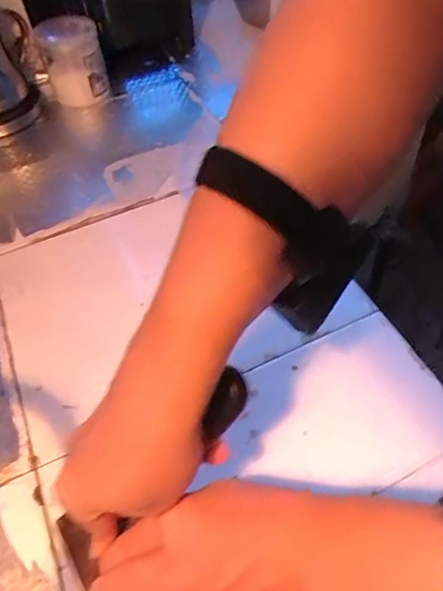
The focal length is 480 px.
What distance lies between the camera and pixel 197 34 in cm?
84.6

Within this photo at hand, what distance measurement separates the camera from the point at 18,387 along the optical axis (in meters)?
0.428

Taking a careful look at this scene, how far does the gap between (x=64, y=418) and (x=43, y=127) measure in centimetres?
44.7

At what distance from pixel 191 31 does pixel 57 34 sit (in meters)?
0.263

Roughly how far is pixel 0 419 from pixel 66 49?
19.71 inches

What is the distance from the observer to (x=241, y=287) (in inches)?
9.12

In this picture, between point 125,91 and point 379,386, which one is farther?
point 125,91

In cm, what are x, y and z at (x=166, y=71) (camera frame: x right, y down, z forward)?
(-8.7, -35.5, 75.8)

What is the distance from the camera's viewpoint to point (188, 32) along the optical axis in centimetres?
83.1

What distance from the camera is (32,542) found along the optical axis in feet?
1.172

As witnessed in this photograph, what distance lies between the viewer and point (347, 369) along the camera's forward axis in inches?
16.91

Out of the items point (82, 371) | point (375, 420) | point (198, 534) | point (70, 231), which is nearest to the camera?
point (198, 534)

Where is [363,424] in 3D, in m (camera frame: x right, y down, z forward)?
(0.118, 0.107, 0.401)

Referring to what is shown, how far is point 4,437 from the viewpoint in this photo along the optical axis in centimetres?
40.8

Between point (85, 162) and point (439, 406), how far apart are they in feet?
1.774

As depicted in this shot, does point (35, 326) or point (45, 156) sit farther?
point (45, 156)

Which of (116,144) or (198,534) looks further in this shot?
(116,144)

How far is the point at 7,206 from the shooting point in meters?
0.559

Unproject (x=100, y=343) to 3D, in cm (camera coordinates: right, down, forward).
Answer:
(-15.2, 6.1, 61.5)

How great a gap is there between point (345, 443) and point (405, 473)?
1.91 inches

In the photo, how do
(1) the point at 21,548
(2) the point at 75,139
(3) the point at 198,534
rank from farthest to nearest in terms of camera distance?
(2) the point at 75,139
(1) the point at 21,548
(3) the point at 198,534

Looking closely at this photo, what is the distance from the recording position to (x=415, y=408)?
40.6 centimetres

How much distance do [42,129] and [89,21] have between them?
0.164 m
